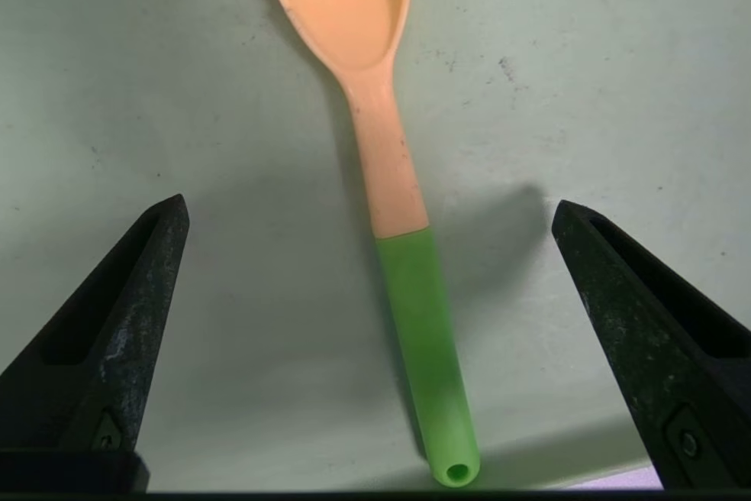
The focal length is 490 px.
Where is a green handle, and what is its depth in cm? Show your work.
Position in the image: (409, 253)
Edges: (405, 366), (457, 354)
Size in the image = √((457 - 405)² + (366 - 354)²) = 53 px
Actual size ≈ 1.4 cm
Distance from the camera = focal length · actual size / size in the image = 490 · 1.4 / 53 = 12.9 cm
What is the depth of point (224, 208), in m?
0.133
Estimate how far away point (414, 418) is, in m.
0.144
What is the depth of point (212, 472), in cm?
14.7
